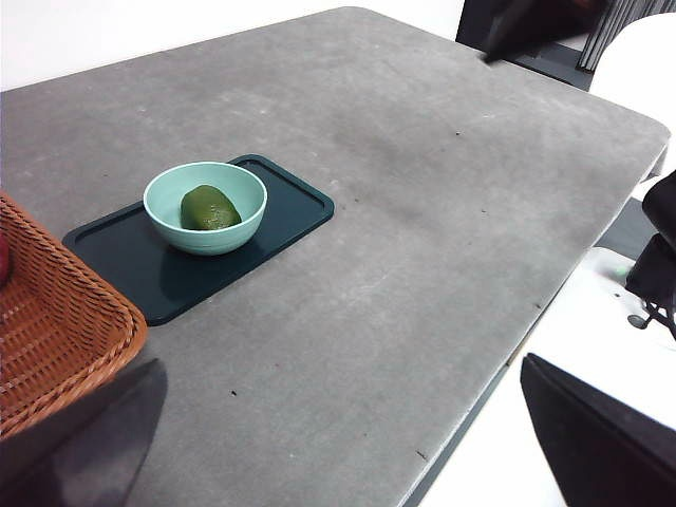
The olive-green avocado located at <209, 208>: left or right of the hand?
left
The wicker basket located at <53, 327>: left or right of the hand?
left
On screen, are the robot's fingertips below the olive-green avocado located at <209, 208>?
yes
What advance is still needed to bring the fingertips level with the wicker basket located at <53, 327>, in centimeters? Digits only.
26.0
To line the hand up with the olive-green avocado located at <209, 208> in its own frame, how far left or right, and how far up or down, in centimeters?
14.2 left, then 5.8 down
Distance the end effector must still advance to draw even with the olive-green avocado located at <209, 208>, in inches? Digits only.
14.8
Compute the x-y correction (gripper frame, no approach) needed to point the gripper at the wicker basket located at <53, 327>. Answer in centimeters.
25.2 left, then 13.3 down
